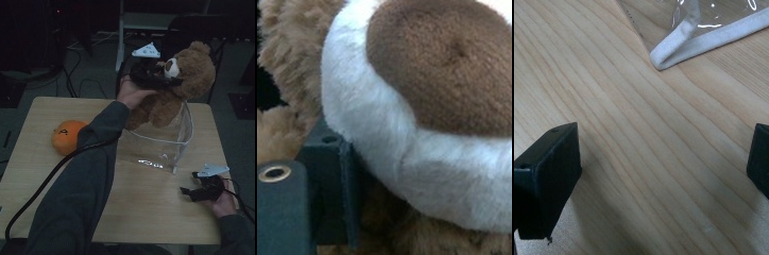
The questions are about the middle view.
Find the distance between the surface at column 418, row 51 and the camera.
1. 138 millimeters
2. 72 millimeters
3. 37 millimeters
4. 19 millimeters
2.
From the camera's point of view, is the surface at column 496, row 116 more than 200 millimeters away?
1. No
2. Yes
1.
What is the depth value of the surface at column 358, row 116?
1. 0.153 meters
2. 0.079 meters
2.
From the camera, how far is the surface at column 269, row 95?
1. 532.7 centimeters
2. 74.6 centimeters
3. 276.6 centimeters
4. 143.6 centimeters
4.
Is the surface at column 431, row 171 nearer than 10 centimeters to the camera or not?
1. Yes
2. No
1.
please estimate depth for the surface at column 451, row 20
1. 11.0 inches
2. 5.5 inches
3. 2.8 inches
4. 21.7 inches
3.
